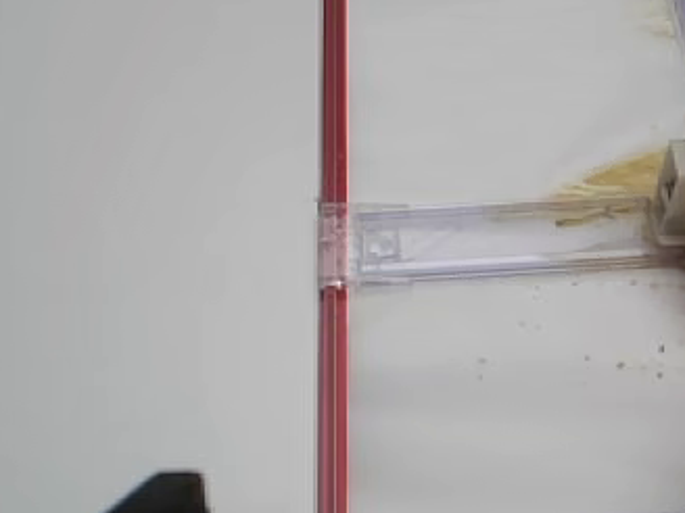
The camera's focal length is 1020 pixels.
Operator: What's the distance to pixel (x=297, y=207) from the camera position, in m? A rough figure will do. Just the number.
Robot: 0.43
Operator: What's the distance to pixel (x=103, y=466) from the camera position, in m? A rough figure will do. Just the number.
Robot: 0.37
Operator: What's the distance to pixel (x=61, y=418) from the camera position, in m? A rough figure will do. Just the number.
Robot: 0.38
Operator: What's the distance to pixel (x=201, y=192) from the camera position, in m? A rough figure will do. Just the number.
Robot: 0.44
